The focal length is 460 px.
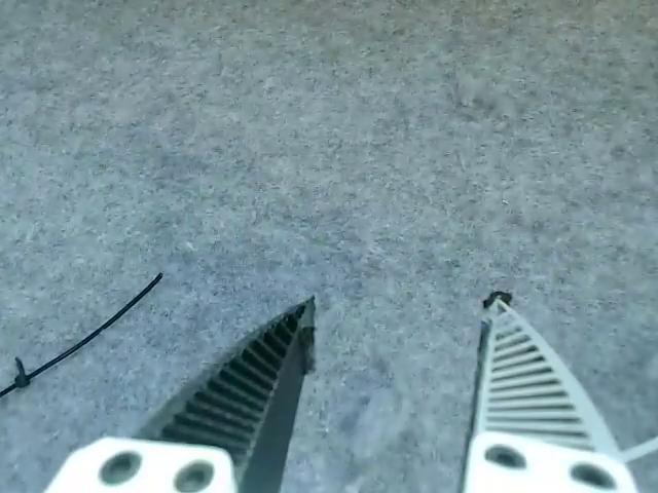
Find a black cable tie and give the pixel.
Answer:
(83,344)

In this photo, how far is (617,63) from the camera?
0.813ft

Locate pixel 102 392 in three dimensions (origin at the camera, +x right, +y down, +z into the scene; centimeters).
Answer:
(-9.7, 6.3, 20.1)

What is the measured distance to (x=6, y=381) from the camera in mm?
207

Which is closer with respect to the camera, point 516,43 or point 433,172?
point 433,172

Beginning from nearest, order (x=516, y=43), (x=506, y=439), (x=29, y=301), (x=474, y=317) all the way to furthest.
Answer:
(x=506, y=439) < (x=474, y=317) < (x=29, y=301) < (x=516, y=43)

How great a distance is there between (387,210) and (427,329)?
0.199ft

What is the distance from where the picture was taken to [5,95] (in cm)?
28.9

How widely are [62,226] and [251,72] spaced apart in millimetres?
135

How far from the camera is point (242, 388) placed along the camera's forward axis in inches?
3.83

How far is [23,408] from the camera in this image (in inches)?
7.92

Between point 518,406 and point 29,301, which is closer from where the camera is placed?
point 518,406

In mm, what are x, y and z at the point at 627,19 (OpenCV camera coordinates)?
(169, -128, 261)

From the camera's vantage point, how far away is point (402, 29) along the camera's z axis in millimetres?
276

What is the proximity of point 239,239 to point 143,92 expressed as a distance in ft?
0.397

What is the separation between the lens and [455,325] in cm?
19.7

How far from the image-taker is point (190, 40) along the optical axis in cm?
29.2

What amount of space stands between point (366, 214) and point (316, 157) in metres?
0.044
